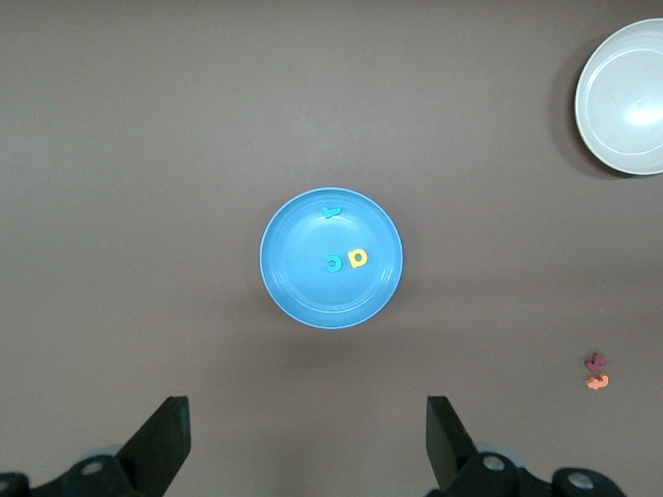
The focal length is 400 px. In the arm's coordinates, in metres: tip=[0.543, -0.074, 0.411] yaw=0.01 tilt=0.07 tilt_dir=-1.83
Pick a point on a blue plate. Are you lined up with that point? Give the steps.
Blue plate: at (329, 247)
Going straight down, the gripper lands at: (333, 251)
Gap right in the image ≈ -0.004 m
Gap up in the image ≈ 0.005 m
Image right, in the arm's axes = (cos(yaw), sin(yaw)) = (cos(0.01), sin(0.01)) = (1.000, 0.010)
Image up, in the arm's axes = (-sin(yaw), cos(yaw)) = (-0.010, 1.000)
Move = gap right × image right + gap up × image up = -0.004 × (1.000, 0.010) + 0.005 × (-0.010, 1.000) = (-0.004, 0.005) m
Goal = tip + move = (0.543, -0.074) + (-0.004, 0.005) = (0.539, -0.069) m
Distance to move = √((-0.004)² + 0.005²) = 0.006 m
Lined up (within 0.02 m)? 0.006 < 0.02, so yes
